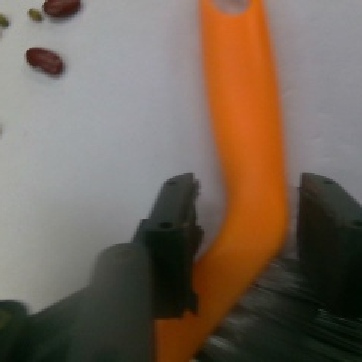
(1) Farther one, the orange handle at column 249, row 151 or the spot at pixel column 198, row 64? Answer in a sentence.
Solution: From the camera's viewpoint, the farther of the orange handle at column 249, row 151 and the spot at pixel column 198, row 64 is the spot at pixel column 198, row 64.
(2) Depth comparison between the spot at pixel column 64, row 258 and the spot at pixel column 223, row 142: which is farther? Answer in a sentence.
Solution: When the spot at pixel column 64, row 258 and the spot at pixel column 223, row 142 are compared by camera distance, the farther is the spot at pixel column 64, row 258.
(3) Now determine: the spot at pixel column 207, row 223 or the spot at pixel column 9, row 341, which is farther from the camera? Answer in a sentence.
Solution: From the camera's viewpoint, the farther of the spot at pixel column 207, row 223 and the spot at pixel column 9, row 341 is the spot at pixel column 207, row 223.
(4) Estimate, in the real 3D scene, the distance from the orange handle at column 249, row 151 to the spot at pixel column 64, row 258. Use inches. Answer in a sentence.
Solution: The spot at pixel column 64, row 258 lies at a distance from the orange handle at column 249, row 151 of about 2.9 inches.
